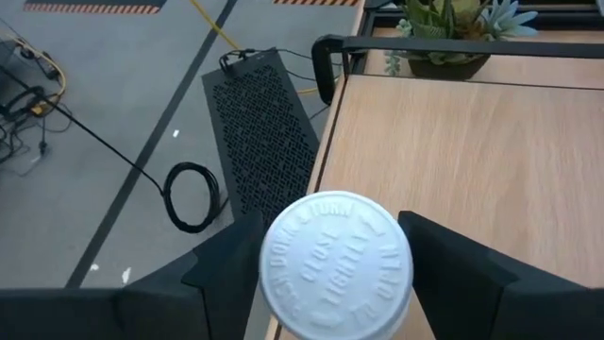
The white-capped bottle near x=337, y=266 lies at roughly 82 millimetres from the camera.
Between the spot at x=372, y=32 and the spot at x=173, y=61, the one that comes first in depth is the spot at x=372, y=32.
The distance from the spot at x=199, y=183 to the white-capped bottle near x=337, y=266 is 1358 millimetres.
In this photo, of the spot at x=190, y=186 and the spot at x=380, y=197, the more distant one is the spot at x=190, y=186.
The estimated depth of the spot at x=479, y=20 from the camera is 315 millimetres.
